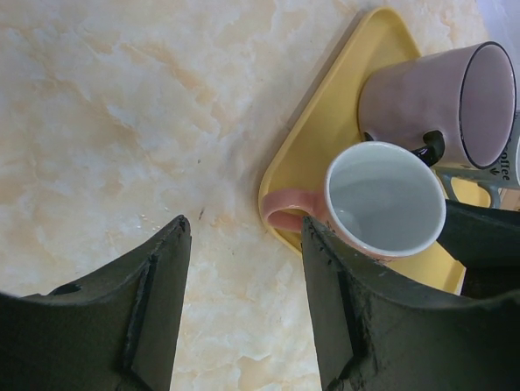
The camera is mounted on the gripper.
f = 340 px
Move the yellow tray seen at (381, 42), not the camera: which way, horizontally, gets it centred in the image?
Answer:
Left
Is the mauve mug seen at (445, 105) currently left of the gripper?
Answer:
No
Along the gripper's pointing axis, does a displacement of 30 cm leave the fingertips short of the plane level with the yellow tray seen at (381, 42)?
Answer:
No
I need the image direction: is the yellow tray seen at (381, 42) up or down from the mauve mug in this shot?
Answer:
Up
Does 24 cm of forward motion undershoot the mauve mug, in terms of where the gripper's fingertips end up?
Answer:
No
